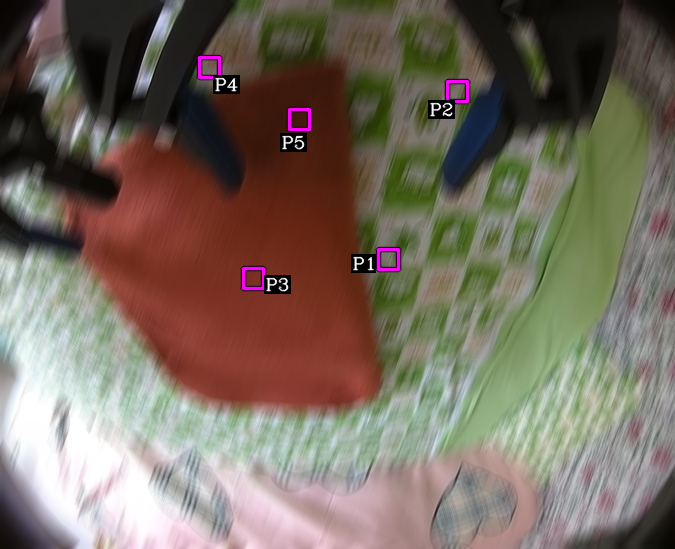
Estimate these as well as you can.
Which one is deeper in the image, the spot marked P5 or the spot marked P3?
The spot marked P3.

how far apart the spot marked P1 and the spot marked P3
10.6 centimetres.

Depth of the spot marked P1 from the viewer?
21.0 centimetres.

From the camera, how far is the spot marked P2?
13.1 centimetres.

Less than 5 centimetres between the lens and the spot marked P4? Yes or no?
No.

